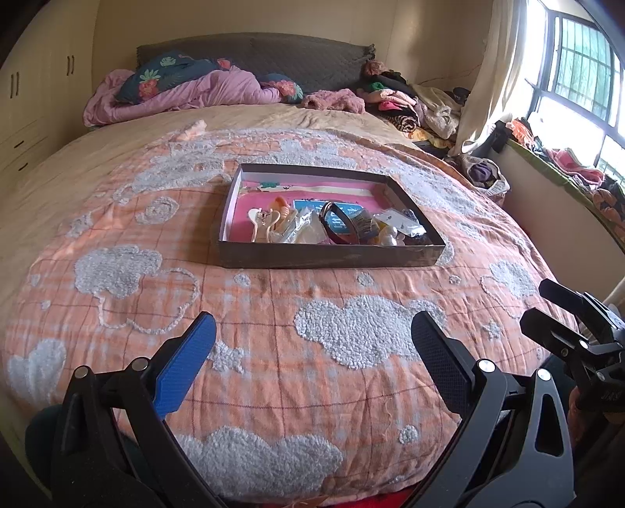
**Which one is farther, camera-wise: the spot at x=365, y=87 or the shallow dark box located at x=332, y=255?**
It would be the spot at x=365, y=87.

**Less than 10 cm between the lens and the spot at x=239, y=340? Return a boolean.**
false

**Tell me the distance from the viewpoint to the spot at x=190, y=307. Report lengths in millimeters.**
About 220 mm.

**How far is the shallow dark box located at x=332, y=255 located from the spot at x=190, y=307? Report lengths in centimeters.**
The distance is about 16.9 cm.

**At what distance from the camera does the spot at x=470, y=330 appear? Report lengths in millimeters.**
Maybe 245 mm.

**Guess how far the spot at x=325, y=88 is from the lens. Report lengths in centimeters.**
About 171.1 cm from the camera.

